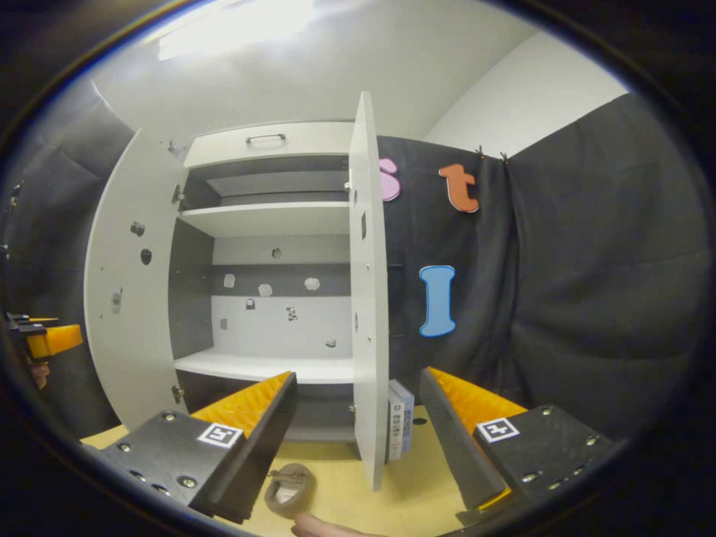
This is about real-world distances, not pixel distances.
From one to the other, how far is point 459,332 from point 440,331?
0.302 ft

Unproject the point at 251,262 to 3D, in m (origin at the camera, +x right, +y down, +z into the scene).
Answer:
(-0.374, -0.024, 0.782)

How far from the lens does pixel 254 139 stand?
55.0 cm

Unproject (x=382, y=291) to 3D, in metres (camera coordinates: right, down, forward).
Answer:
(0.028, 0.030, 0.263)

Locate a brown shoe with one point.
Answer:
(289, 488)

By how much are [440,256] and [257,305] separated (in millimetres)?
737

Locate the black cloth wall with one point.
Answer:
[585, 284]

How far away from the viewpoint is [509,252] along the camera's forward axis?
0.982 m

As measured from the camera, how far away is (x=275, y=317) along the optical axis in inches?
30.44

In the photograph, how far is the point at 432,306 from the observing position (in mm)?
904

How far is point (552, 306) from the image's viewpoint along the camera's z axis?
732mm

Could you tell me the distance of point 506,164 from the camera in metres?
1.044

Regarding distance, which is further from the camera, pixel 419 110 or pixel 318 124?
pixel 419 110

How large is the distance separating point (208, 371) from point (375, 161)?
24.46 inches

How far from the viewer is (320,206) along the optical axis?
0.560m

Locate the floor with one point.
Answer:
(339,485)

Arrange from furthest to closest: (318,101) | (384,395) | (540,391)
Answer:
(318,101) > (540,391) > (384,395)

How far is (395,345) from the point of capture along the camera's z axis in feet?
2.855

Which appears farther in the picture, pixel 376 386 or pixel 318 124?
pixel 318 124

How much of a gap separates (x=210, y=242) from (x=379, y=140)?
88.4 cm
